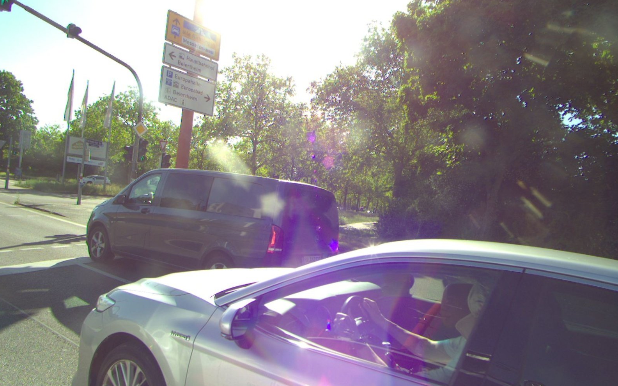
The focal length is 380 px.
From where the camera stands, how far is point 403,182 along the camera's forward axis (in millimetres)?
33304

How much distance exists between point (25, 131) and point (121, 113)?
27.6 metres

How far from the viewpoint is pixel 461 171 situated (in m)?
13.2

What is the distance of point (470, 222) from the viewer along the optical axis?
15574 millimetres

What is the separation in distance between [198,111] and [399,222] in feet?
31.9

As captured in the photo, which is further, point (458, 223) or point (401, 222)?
point (401, 222)

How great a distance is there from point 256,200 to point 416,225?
11.9 m

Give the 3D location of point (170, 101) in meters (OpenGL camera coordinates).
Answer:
(-4.55, 2.89, -12.83)

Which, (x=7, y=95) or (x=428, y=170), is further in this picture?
(x=7, y=95)

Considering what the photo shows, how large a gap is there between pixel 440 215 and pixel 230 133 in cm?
2296

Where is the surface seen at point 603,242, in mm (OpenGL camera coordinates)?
(8685, -1410, -11136)

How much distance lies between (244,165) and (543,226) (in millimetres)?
27565

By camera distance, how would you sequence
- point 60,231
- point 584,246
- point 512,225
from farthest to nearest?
point 512,225 → point 584,246 → point 60,231

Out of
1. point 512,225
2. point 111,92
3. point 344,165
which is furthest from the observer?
point 111,92

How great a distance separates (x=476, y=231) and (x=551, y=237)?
2.41 meters

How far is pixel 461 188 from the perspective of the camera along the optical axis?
16.7 metres

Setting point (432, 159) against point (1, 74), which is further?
point (1, 74)

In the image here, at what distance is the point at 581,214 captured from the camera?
1225 centimetres

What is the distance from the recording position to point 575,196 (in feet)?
46.1

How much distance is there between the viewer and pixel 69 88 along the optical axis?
33641 millimetres

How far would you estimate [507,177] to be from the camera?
615 inches

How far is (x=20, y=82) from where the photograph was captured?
58.1m

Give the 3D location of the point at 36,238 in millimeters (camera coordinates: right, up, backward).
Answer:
(-6490, -1055, -9257)
